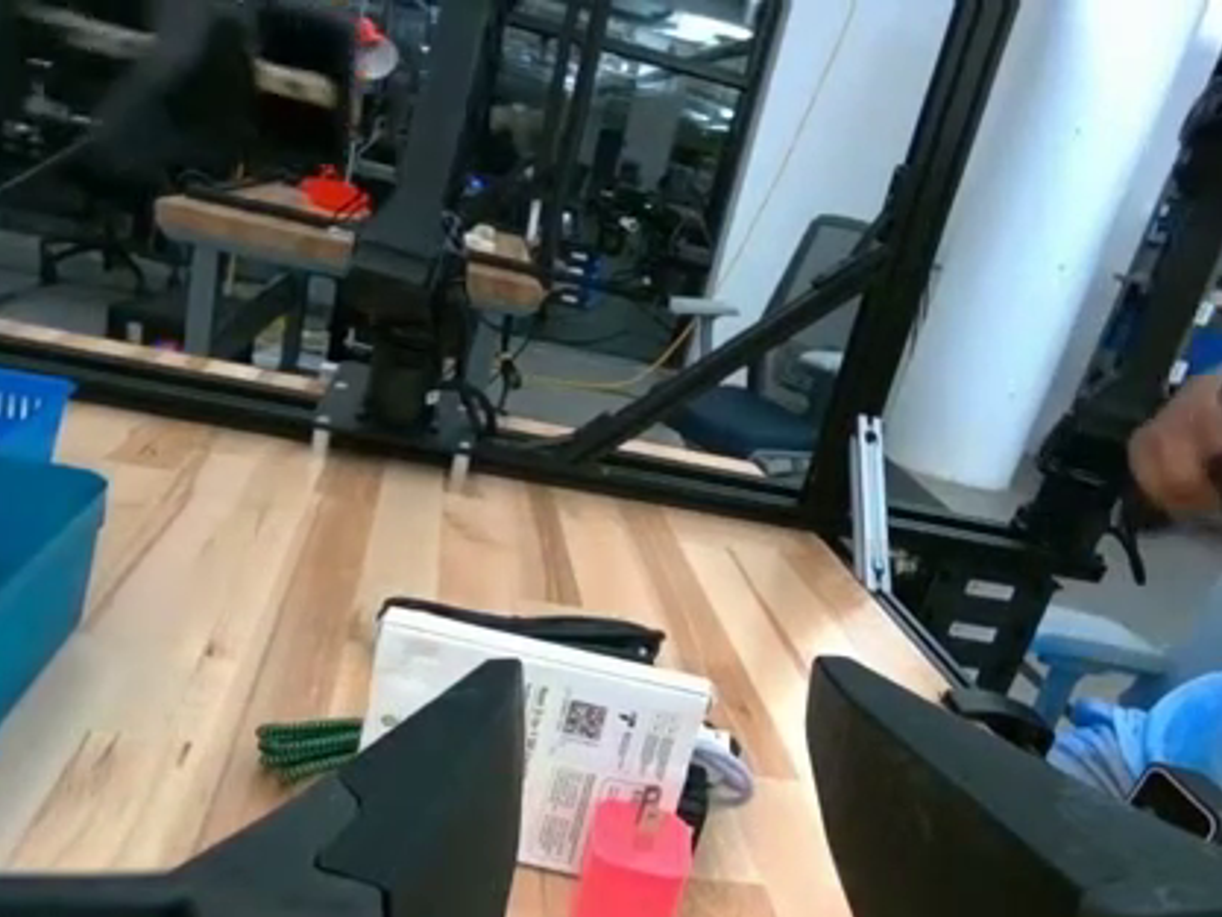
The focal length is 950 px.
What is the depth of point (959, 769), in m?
0.08
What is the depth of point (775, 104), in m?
4.38
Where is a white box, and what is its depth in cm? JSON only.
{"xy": [613, 713], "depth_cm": 33.3}
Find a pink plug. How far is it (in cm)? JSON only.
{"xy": [637, 854], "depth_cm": 31.5}
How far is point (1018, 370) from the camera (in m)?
4.60
